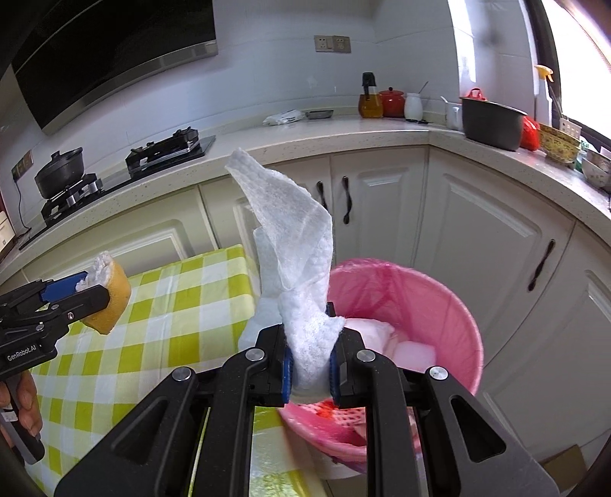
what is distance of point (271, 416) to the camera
8.8 inches

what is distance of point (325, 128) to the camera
21.9 inches

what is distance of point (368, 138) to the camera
18.4 inches

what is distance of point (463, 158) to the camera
17.5 inches

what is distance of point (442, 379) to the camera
2.4 inches

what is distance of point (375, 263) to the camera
12.0 inches

